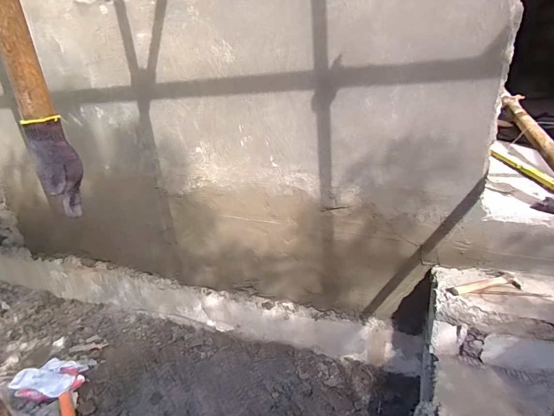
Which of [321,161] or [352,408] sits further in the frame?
[352,408]

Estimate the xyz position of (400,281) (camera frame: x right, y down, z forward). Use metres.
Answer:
(0.536, 0.321, 1.533)

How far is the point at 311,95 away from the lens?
1.351 metres

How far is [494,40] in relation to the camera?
1.085 metres

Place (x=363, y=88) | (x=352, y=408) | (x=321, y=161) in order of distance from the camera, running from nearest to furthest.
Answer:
(x=363, y=88), (x=321, y=161), (x=352, y=408)

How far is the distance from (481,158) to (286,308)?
43.83 inches

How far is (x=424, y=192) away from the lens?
4.431 ft

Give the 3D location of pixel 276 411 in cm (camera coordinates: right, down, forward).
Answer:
(-0.3, 92.9, 161.3)

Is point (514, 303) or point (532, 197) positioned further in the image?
point (532, 197)

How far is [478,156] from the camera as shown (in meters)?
1.224

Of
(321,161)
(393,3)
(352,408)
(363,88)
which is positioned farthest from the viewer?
(352,408)

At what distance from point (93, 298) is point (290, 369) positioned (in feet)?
4.477

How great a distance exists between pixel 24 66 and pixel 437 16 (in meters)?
1.137

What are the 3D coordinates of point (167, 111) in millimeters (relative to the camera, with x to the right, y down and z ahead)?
(-486, -428, 1562)

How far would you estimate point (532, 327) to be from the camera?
1.155 metres

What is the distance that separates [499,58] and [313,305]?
1.259 m

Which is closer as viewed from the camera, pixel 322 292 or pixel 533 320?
pixel 533 320

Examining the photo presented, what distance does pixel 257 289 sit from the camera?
1.833 m

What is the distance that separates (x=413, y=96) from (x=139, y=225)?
1491 mm

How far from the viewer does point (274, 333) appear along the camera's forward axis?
74.05 inches

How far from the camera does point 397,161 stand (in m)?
1.340

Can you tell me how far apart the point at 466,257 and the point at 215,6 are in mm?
1365

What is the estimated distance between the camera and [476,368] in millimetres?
1262
